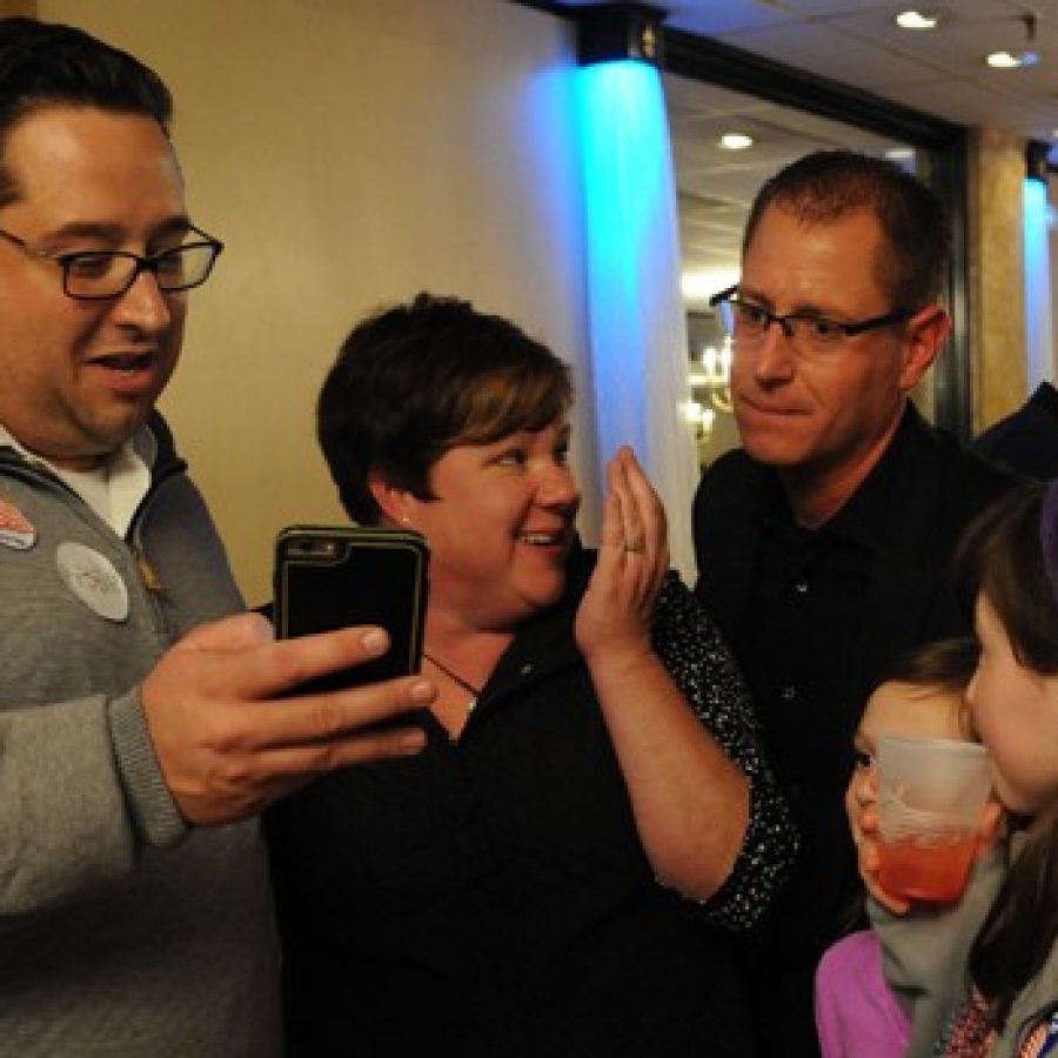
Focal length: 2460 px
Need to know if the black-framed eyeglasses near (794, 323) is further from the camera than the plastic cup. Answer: yes
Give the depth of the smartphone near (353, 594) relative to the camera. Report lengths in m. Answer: 1.35 meters
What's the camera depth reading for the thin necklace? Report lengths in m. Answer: 1.77 meters
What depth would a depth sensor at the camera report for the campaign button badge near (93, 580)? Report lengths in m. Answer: 1.49 meters
